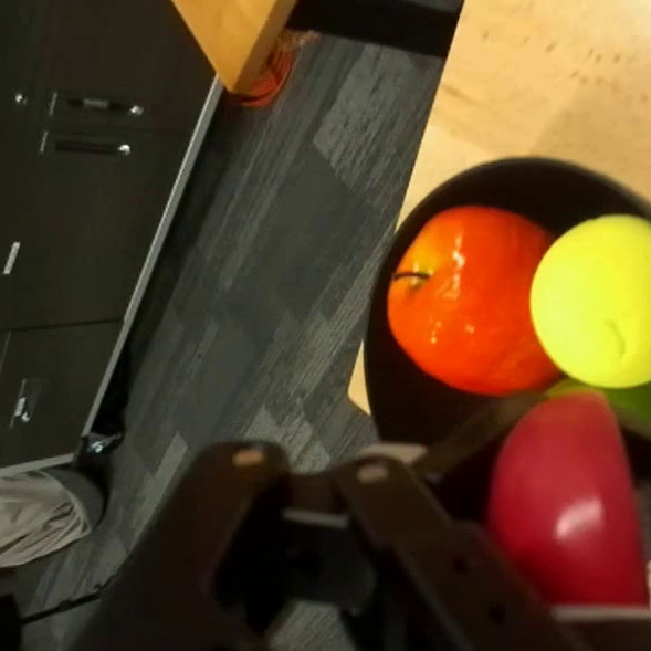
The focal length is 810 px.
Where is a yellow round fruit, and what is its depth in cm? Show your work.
Pixel: (616, 305)
Edge pixels: (574, 227), (650, 380)
Size in pixels = √((650 - 574)² + (380 - 227)²) = 171 px
True size ≈ 5.8 cm
Distance = focal length × true size / size in pixels = 810 × 5.8 / 171 = 27.5 cm
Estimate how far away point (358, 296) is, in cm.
176.4
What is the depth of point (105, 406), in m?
2.522
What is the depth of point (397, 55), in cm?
158.3
